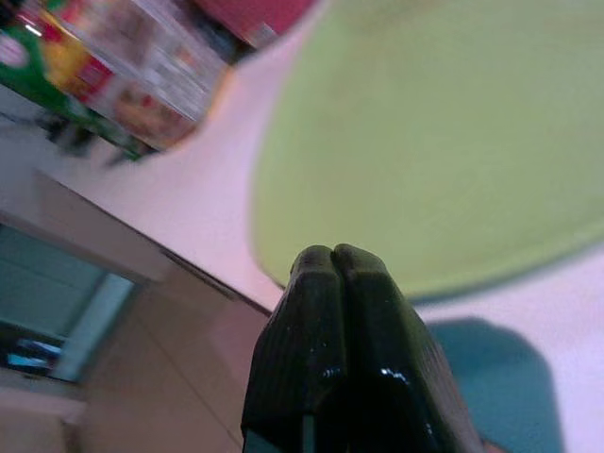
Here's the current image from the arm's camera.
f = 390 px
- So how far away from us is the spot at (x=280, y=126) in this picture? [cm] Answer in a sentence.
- Seen from the camera, the spot at (x=280, y=126) lies at a depth of 22 centimeters.
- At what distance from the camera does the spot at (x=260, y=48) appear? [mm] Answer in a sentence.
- From the viewpoint of this photo, the spot at (x=260, y=48) is 347 millimeters away.
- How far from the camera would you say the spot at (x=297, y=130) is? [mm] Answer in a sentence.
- In camera coordinates, the spot at (x=297, y=130) has a depth of 210 millimeters.
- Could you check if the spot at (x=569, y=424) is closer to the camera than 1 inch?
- No.
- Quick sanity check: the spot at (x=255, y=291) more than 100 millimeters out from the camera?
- Yes.
